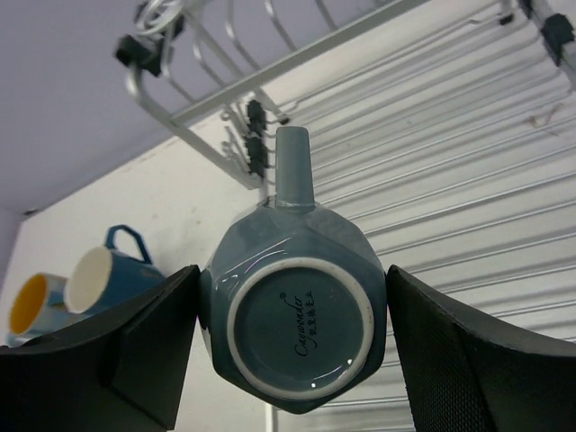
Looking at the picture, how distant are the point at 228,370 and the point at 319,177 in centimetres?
35.7

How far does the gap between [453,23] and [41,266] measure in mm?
837

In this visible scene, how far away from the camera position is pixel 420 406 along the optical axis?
0.101 m

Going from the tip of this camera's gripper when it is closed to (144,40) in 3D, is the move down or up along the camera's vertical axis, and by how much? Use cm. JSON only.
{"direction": "up", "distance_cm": 15.3}

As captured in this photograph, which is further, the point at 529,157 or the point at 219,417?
the point at 219,417

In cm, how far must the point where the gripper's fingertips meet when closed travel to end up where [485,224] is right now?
25.6

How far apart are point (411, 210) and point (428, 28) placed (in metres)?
0.258

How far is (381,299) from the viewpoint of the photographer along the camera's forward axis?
115mm

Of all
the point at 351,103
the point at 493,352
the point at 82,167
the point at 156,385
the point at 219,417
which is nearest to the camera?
the point at 493,352

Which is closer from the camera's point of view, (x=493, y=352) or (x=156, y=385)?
(x=493, y=352)

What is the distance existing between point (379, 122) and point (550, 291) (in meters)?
0.255

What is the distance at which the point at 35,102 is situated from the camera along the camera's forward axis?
0.602m

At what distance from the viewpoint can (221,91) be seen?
262 millimetres

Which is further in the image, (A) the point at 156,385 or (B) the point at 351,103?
(B) the point at 351,103

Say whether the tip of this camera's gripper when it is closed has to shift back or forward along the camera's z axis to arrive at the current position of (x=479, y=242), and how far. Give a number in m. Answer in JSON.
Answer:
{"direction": "forward", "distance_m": 0.178}

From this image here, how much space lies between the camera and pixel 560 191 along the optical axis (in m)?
0.311

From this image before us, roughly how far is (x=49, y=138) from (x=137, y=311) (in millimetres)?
752

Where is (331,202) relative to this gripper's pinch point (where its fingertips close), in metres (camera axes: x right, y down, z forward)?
(0.045, -0.041, 0.276)

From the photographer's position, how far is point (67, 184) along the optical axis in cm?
80.1

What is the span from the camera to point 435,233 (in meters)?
0.351

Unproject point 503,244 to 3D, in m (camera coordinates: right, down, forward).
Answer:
(0.188, 0.021, 0.317)

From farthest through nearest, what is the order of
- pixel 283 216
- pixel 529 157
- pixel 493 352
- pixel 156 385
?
1. pixel 529 157
2. pixel 283 216
3. pixel 156 385
4. pixel 493 352

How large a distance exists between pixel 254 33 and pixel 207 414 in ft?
1.726

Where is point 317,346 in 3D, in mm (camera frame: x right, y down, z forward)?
(7, 39, 110)

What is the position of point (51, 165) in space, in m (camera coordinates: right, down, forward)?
(-0.516, -0.120, 0.742)

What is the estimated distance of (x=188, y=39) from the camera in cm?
53.3

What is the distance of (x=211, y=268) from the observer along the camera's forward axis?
0.389 feet
